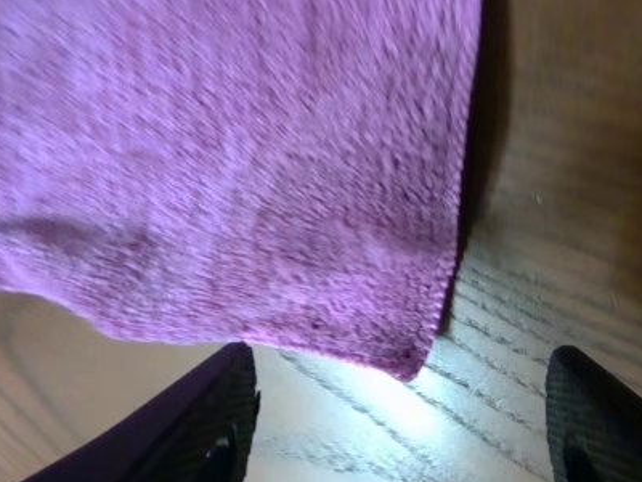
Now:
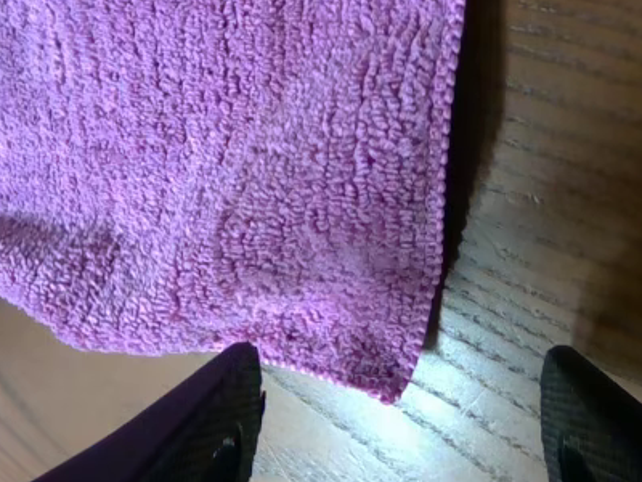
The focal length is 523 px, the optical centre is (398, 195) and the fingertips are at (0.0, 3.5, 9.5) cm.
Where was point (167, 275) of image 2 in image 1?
[206, 267]
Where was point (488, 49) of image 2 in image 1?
[498, 69]
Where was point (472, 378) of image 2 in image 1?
[480, 360]
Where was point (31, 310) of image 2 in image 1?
[70, 303]
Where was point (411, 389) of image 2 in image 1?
[425, 372]
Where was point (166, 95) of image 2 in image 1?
[204, 107]
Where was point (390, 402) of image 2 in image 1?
[408, 381]
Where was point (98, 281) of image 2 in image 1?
[136, 276]
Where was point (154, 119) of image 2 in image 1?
[193, 128]
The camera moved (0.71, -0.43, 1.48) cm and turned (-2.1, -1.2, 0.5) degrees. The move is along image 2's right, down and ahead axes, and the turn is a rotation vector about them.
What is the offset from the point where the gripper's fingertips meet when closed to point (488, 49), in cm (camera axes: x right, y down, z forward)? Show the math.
Match in image 1: (498, 69)
Lens distortion: small
Without the rotation = (498, 69) rotated by (2.1, 1.2, -0.5) degrees = (509, 47)
Disparity in x = 509 - 488 = 21 px
Pixels from centre = 509 - 398 = 111 px
Depth = (focal length * move right - pixels from centre * move ahead) / disparity = (523 * 0.71 - 111 * 1.48) / 21 = (371.33 - 164.28) / 21 = 207.05 / 21 = 9.9 cm
Right of the camera = (x - centre x) * depth / focal length = (488 - 398) * 9.9 / 523 = 1.7 cm
Down from the camera = (y - centre y) * depth / focal length = (49 - 195) * 9.9 / 523 = -2.8 cm
Offset = (right, down, depth) - fingertips = (1.7, -2.8, 9.9) - (0.0, 3.5, 9.5) = (1.7, -6.3, 0.4) cm
Between the fingers? no
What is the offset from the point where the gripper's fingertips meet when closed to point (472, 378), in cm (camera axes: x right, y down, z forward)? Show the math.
Match in image 1: (480, 360)
Lens distortion: small
Without the rotation = (480, 360) rotated by (2.1, 1.2, -0.5) degrees = (492, 339)
Disparity in y = 339 - 378 = -39 px
Pixels from centre = 339 - 195 = 144 px
Depth = (focal length * move down - pixels from centre * move ahead) / disparity = (523 * (-0.43) - 144 * 1.48) / (-39) = (-224.89 - 213.12) / (-39) = -438.01 / (-39) = 11.2 cm
Right of the camera = (x - centre x) * depth / focal length = (472 - 398) * 11.2 / 523 = 1.6 cm
Down from the camera = (y - centre y) * depth / focal length = (378 - 195) * 11.2 / 523 = 3.9 cm
Offset = (right, down, depth) - fingertips = (1.6, 3.9, 11.2) - (0.0, 3.5, 9.5) = (1.6, 0.4, 1.7) cm
Between the fingers? maybe
